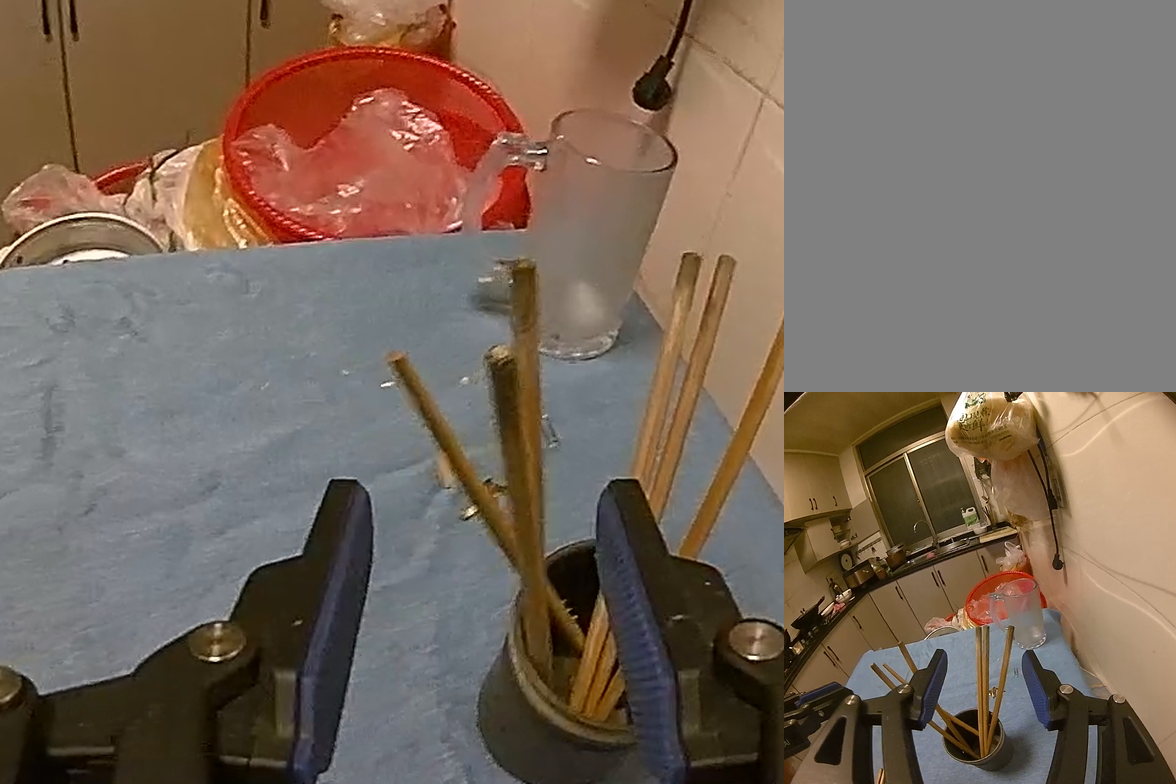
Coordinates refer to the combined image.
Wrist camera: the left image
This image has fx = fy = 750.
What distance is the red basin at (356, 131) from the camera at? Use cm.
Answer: 70.7 cm
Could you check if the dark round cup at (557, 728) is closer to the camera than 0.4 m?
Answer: yes
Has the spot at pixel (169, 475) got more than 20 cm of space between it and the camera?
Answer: yes
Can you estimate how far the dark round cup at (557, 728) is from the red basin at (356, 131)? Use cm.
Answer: 60.4 cm
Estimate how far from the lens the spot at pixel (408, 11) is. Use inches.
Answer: 42.4 in
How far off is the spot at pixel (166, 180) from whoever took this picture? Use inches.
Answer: 33.3 in
